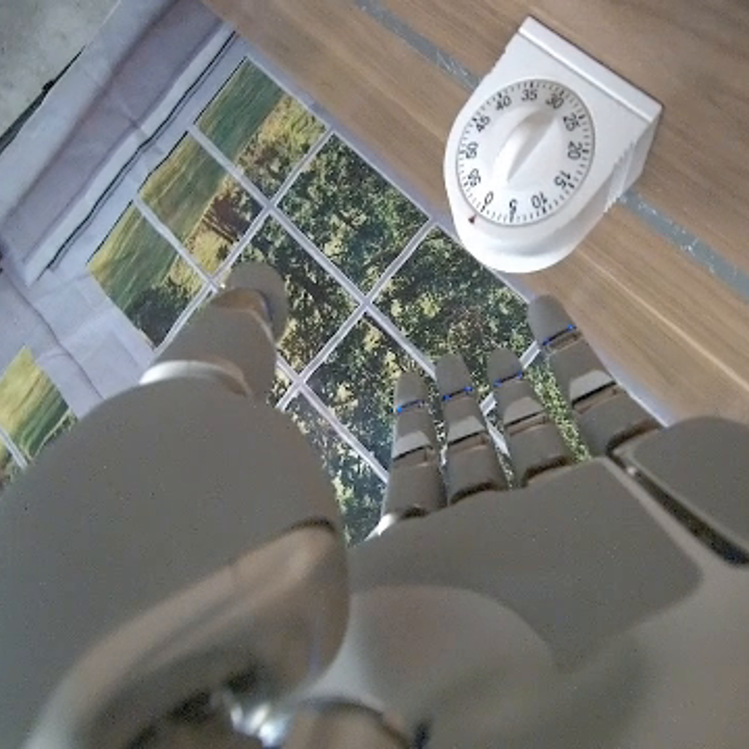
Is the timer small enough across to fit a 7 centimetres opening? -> No.
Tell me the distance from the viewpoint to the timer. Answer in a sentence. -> The camera is separated from the timer by 21.8 centimetres.
